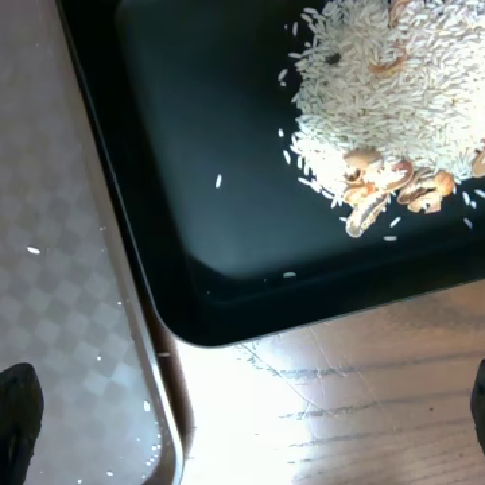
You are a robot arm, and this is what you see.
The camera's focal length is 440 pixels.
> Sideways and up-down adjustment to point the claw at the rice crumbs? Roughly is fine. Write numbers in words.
Right by seventy-nine millimetres, up by forty-eight millimetres
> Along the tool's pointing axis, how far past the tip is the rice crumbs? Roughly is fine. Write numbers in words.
One hundred fifty millimetres
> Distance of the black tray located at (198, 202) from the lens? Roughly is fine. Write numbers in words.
Two hundred twenty-nine millimetres
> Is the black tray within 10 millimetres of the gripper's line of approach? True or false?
False
